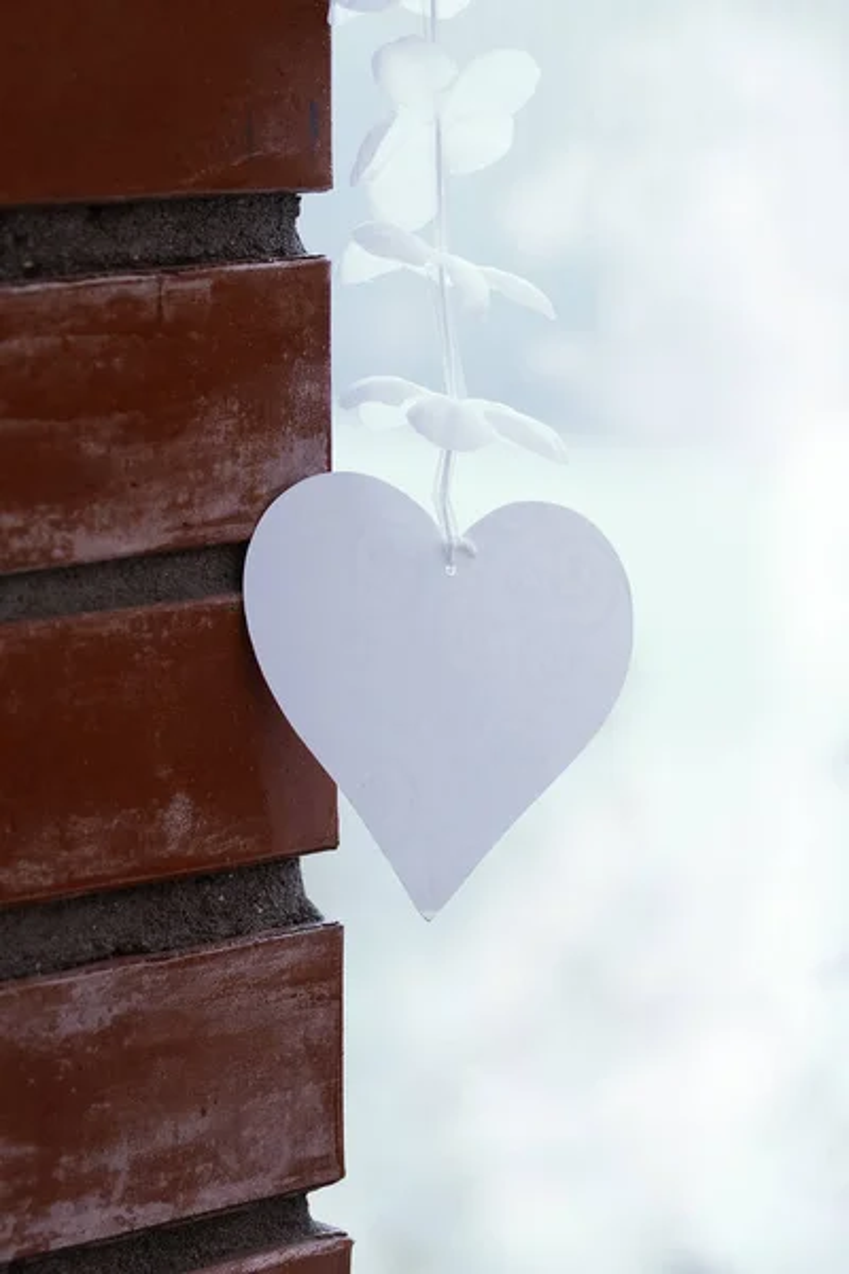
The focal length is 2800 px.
**How much jaw opening does the white paper heart require?
A) 14.2cm
B) 8.5cm
C) 5.1cm
D) 23.7cm**
B

